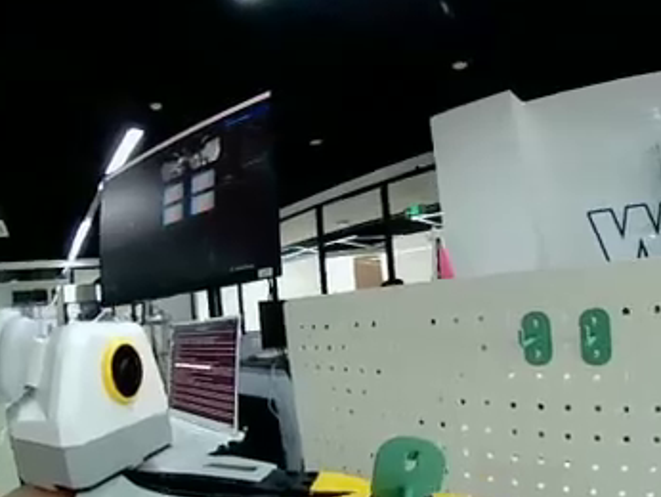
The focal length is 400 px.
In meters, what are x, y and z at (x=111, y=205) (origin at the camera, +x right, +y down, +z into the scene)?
(-0.579, -0.130, 0.954)

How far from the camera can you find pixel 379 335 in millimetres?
421

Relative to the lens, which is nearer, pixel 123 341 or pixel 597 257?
pixel 123 341

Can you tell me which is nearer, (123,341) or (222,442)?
(123,341)

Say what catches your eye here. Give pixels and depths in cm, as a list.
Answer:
- green hook assembly (407, 478): 11.9 cm

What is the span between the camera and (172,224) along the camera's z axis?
823 mm

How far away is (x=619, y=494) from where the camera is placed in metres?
0.22

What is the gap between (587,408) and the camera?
25.2 centimetres

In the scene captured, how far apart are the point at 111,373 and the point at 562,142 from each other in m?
3.07

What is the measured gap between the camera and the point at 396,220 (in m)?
4.30

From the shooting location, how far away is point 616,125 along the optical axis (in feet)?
7.27

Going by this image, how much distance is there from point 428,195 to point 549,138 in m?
1.54

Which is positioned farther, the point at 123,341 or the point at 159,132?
the point at 159,132

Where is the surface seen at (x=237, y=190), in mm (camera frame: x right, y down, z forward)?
(-173, -110, 737)

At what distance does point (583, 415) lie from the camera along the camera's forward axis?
253mm

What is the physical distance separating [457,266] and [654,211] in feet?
4.93

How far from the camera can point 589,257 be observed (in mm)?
2347

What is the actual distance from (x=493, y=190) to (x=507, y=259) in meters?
0.52
